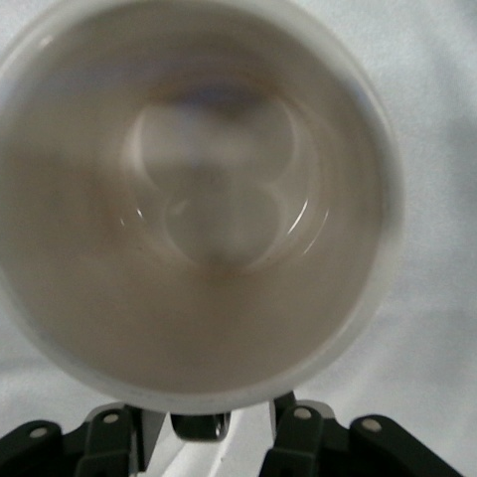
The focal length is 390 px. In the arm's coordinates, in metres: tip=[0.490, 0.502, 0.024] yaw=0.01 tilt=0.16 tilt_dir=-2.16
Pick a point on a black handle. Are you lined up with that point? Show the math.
Black handle: at (198, 428)
Where the gripper would land: (216, 380)
Error right in the picture: about -0.001 m
Error up in the picture: about 0.005 m (measured parallel to the ground, though from here the point appears below the landing spot)
Picture right, in the arm's axes = (cos(yaw), sin(yaw)) = (cos(0.01), sin(0.01)) = (1.000, 0.010)
Picture up, in the arm's axes = (-sin(yaw), cos(yaw)) = (-0.010, 1.000)
Move = error right * picture right + error up * picture up = -0.001 * (1.000, 0.010) + 0.005 * (-0.010, 1.000) = (-0.001, 0.005) m
Goal = tip + move = (0.490, 0.502) + (-0.001, 0.005) = (0.489, 0.507) m
Distance to move = sqrt((-0.001)^2 + 0.005^2) = 0.005 m
Lined up (within 0.02 m)? 0.005 < 0.02, so yes
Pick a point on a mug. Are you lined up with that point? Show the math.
Mug: at (191, 199)
Where the gripper would land: (216, 380)
Error right in the picture: about -0.010 m
Error up in the picture: about 0.075 m
Picture right, in the arm's axes = (cos(yaw), sin(yaw)) = (cos(0.01), sin(0.01)) = (1.000, 0.010)
Picture up, in the arm's axes = (-sin(yaw), cos(yaw)) = (-0.010, 1.000)
Move = error right * picture right + error up * picture up = -0.010 * (1.000, 0.010) + 0.075 * (-0.010, 1.000) = (-0.011, 0.075) m
Goal = tip + move = (0.490, 0.502) + (-0.011, 0.075) = (0.479, 0.577) m
Distance to move = sqrt((-0.011)^2 + 0.075^2) = 0.076 m
Lined up (within 0.02 m)? 0.076 >= 0.02, so no
